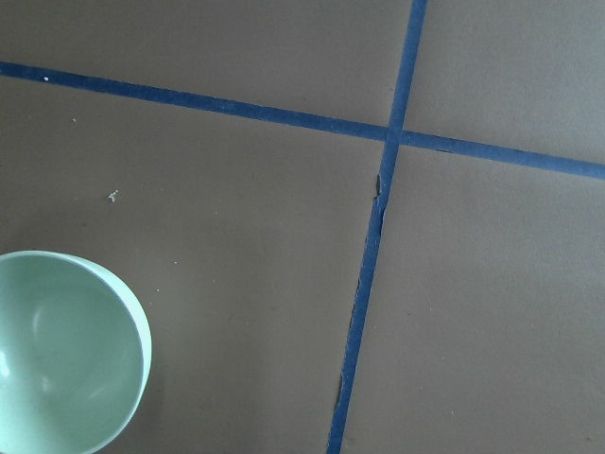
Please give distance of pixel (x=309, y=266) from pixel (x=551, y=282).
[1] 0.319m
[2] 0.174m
[2]
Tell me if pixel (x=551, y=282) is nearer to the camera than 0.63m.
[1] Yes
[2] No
[1]
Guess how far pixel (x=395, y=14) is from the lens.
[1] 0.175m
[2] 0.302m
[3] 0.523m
[2]
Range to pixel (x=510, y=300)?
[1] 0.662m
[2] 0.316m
[2]
